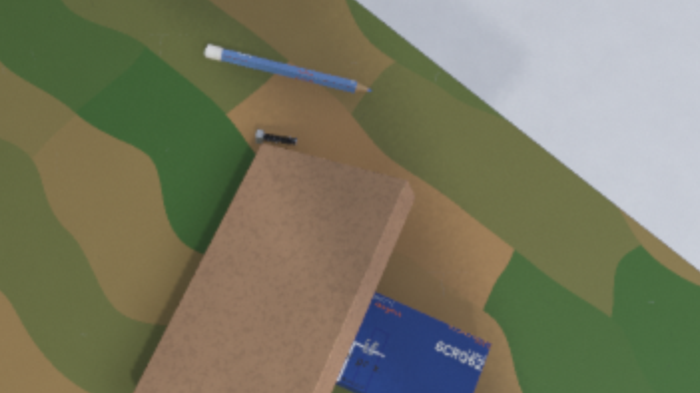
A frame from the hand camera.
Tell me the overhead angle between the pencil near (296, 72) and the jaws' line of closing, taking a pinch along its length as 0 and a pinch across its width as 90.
14 degrees.

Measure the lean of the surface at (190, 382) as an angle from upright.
67 degrees.

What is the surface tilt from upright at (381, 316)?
90 degrees.

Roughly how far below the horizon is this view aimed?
71 degrees.

